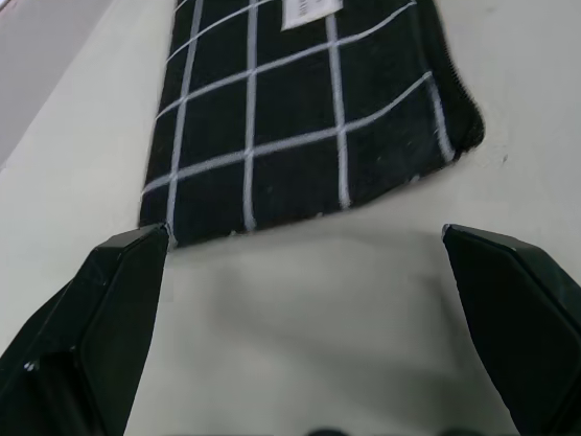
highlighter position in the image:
Not visible.
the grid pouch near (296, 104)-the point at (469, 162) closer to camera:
point at (469, 162)
